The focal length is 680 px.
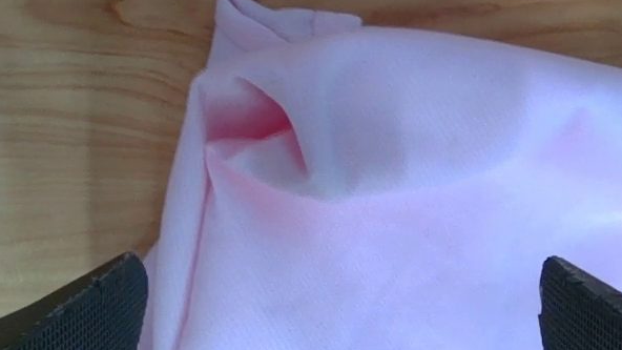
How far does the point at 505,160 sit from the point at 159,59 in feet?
0.341

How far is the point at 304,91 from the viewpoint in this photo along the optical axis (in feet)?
0.528

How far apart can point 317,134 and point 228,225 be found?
0.041 metres

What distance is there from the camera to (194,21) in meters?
0.200

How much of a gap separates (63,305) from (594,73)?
15.9cm

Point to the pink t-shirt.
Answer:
[420,271]

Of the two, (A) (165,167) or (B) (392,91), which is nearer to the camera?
(B) (392,91)

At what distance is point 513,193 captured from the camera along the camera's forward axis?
0.215 meters

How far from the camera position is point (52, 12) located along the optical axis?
186 millimetres

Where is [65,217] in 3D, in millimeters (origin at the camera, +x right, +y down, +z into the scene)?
(-74, 13, 209)

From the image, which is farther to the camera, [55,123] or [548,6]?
[548,6]

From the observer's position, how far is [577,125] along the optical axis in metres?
0.198

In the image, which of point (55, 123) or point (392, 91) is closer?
point (392, 91)

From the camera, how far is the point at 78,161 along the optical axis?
0.669ft

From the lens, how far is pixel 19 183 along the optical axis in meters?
0.200

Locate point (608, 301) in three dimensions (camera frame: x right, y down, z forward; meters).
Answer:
(0.049, 0.021, 0.110)

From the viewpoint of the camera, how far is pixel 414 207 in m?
0.207

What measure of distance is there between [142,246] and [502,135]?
118 millimetres
